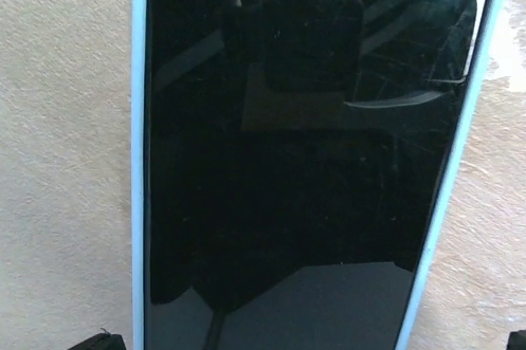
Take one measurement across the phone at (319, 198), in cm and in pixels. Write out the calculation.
Physical size ≈ 7.6 cm
Endpoints: (132, 198), (449, 198)
Size in the image = 449 - 132 = 317 px
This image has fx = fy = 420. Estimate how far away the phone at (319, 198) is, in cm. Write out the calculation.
Depth = focal length · physical size / size in the image = 420 · 7.6 / 317 = 10.1 cm
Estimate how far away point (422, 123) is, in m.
0.095
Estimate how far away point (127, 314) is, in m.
0.123
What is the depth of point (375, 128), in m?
0.094
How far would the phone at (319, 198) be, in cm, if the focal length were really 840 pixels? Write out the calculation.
Depth = focal length · physical size / size in the image = 840 · 7.6 / 317 = 20.1 cm
